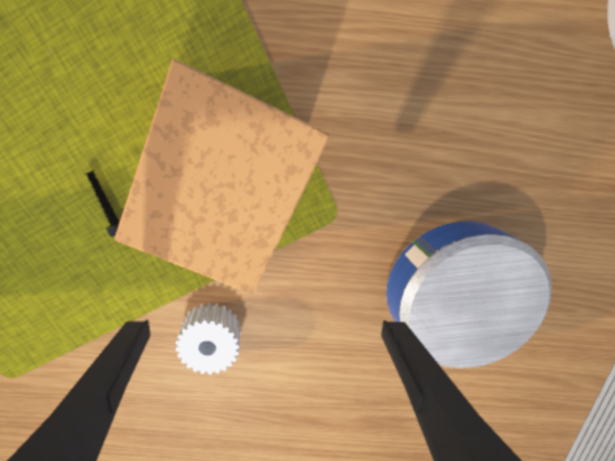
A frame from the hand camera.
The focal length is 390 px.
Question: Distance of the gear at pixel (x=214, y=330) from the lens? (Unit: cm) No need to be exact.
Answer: 22 centimetres

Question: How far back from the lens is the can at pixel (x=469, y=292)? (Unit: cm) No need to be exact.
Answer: 22 centimetres

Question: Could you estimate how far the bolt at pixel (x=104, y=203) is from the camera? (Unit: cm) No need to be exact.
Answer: 21 centimetres

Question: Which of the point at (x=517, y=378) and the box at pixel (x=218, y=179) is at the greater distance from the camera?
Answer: The point at (x=517, y=378)

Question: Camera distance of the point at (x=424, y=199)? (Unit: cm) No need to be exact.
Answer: 24 centimetres

